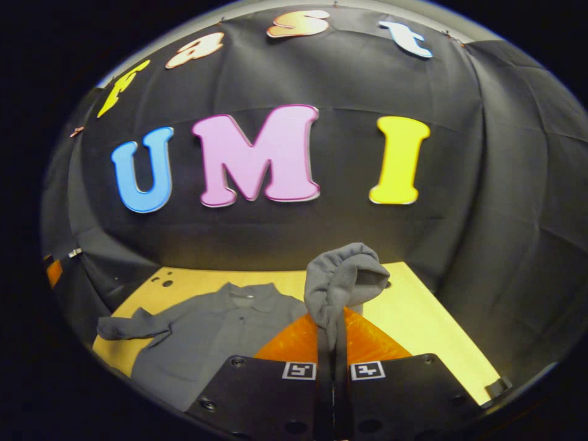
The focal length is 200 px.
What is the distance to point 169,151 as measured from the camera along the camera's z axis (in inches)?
19.43

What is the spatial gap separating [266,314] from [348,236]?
1.216ft

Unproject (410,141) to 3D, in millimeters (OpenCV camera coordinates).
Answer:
(317, -260, 443)

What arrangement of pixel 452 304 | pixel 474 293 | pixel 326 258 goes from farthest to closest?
pixel 452 304
pixel 474 293
pixel 326 258

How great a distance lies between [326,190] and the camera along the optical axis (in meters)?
0.538

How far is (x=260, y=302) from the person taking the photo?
1.751ft

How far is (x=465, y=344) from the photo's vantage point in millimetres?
222

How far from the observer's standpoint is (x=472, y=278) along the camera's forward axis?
44.3 cm

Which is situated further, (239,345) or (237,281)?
(237,281)

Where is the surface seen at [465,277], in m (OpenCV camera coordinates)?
(0.606, 0.236, 0.474)

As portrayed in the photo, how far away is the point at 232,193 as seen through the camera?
0.547 metres

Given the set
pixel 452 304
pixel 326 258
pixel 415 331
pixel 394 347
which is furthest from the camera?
pixel 452 304

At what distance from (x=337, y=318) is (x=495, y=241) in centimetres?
65.7

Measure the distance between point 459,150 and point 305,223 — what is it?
0.582 meters

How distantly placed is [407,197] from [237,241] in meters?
0.567

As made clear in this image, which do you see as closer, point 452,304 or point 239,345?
point 239,345

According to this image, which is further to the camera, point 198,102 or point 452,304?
point 452,304

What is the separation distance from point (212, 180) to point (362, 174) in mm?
431

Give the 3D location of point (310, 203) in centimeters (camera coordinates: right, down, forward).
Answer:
(4.8, -5.5, 56.0)

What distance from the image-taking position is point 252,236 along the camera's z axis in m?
0.626

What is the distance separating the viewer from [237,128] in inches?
18.13

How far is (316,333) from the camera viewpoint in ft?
0.333

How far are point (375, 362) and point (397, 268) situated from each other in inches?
26.37
